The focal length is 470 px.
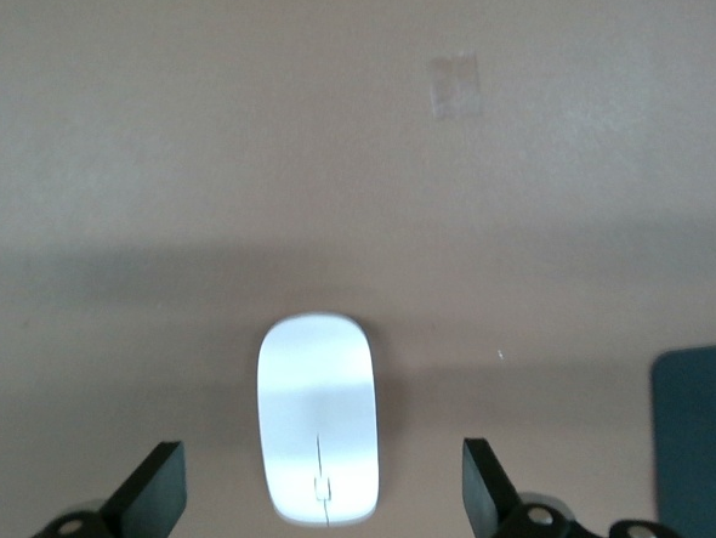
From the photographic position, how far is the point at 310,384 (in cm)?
23.3

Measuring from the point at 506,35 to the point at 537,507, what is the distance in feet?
0.64

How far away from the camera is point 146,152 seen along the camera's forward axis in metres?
0.23

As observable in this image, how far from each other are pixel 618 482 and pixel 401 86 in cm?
23.1

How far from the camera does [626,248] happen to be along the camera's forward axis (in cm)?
22.8

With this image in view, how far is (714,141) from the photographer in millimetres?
220

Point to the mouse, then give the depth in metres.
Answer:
(319, 417), 0.235 metres

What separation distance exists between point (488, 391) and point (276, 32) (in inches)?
7.97

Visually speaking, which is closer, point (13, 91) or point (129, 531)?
point (129, 531)

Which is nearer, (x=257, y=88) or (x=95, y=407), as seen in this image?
(x=257, y=88)

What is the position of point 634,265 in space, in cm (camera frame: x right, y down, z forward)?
(13.5, -0.2, 22.9)

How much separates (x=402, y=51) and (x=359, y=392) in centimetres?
16.4

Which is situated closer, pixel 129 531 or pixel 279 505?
pixel 129 531

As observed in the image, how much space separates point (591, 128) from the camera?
22.0 cm

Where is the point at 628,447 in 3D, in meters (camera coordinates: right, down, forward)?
(0.141, 0.093, 0.243)

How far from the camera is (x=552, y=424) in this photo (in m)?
0.24

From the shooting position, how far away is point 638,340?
23.5 centimetres

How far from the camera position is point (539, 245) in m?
0.23
